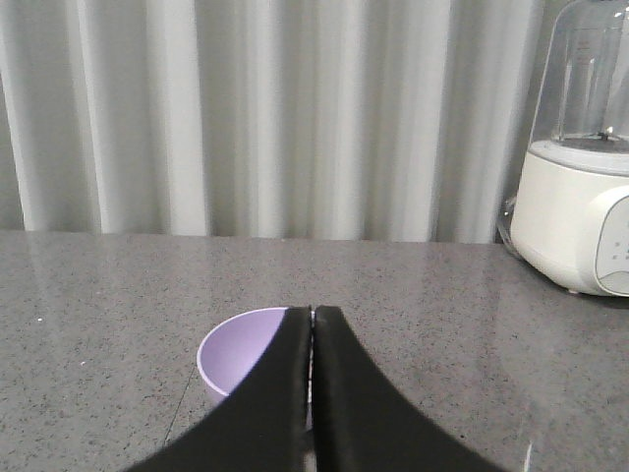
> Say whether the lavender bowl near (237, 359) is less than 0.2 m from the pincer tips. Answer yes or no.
No
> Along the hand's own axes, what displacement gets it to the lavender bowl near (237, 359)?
Left by 0.067 m, down by 0.204 m, forward by 0.264 m
